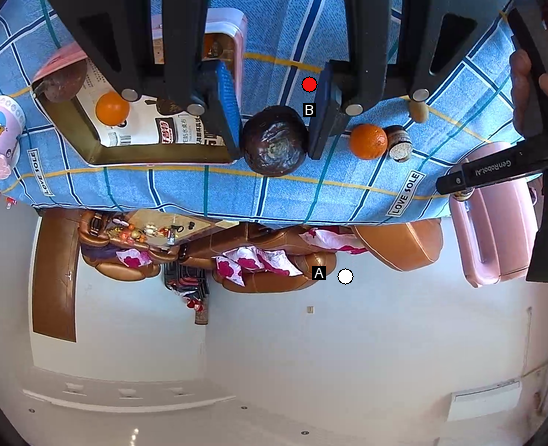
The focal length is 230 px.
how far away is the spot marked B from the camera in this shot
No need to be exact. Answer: Somewhere near 18cm.
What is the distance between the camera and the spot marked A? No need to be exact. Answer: 240cm or so.
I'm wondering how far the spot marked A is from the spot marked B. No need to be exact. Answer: Roughly 246cm in a straight line.
